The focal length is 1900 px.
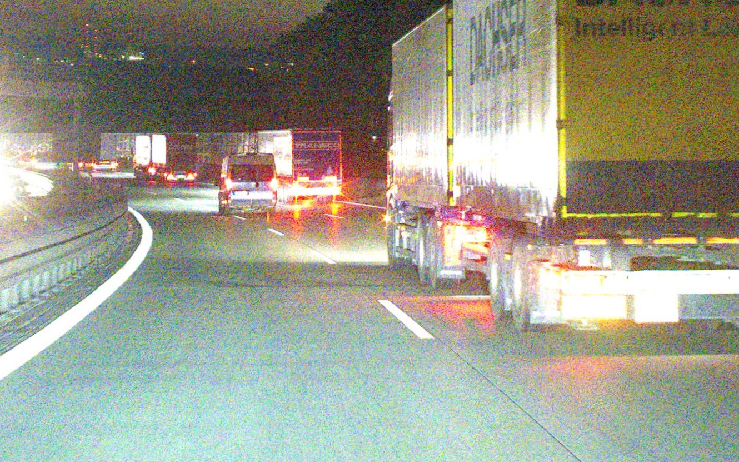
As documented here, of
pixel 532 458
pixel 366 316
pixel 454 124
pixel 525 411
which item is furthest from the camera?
pixel 454 124

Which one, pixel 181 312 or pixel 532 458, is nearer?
pixel 532 458

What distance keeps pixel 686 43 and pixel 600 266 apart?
3.00 metres

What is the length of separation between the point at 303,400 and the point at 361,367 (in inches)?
104

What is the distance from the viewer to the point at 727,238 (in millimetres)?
16873

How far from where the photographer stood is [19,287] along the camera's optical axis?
829 inches

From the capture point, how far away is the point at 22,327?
20892 millimetres

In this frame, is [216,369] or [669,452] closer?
[669,452]

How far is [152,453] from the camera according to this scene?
10959mm

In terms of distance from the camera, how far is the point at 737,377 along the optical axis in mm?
15622

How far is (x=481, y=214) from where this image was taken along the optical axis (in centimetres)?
2477

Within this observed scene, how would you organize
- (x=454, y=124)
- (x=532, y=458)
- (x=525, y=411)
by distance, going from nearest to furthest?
(x=532, y=458), (x=525, y=411), (x=454, y=124)

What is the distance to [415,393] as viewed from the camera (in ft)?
46.9

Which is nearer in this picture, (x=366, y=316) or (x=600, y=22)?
(x=600, y=22)

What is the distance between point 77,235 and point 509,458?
17.8 m

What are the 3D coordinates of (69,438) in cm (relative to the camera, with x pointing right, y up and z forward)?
(-184, -126, 1164)

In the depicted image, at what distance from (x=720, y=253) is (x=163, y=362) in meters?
6.12

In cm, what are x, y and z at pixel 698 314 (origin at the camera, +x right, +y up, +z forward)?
(281, -71, 1639)

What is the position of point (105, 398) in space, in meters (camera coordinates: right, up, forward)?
(-1.91, -1.21, 13.75)

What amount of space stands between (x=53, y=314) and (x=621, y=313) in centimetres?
912

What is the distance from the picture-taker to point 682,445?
11466mm

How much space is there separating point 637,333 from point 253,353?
14.7ft

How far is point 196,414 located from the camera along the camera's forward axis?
42.6ft
